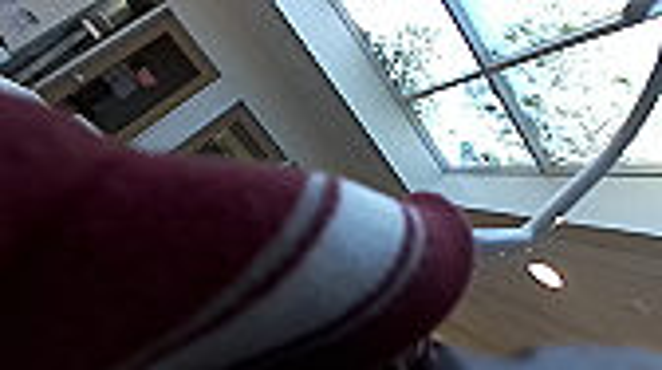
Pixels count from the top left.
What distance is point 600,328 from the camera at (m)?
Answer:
about 2.342 metres
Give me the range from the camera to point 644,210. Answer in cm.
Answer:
about 179.1 centimetres
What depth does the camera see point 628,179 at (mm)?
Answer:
about 1965 millimetres
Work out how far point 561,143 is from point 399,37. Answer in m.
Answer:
about 1.226 metres
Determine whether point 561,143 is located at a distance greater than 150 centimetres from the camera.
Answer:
yes
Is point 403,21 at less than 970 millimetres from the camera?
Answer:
no
